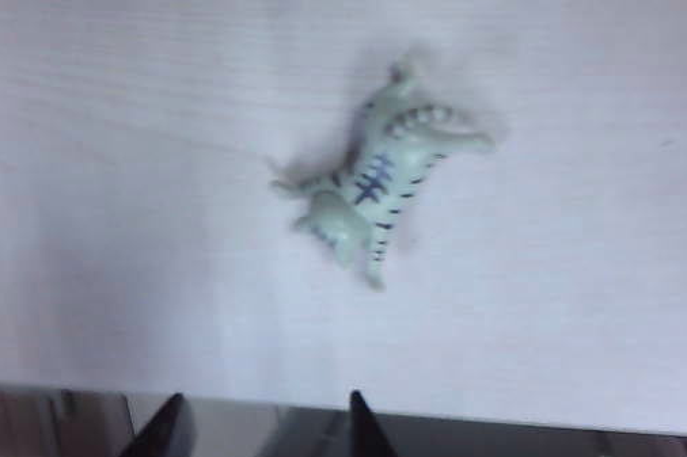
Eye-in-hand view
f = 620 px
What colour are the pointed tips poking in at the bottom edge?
Black
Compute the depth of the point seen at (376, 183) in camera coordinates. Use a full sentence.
From the look of it, the point seen at (376, 183) is 16.2 cm from the camera.
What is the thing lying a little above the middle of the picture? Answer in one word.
Figurine
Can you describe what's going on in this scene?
A small animal figurine with dark stripes lies on a pale, faintly grained flat surface. The picture is rather blurry, and two dark pointed gripper tips poke in at the bottom edge. Past the edge of the surface, a darker area is visible below.
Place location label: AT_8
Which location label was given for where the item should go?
AT_8
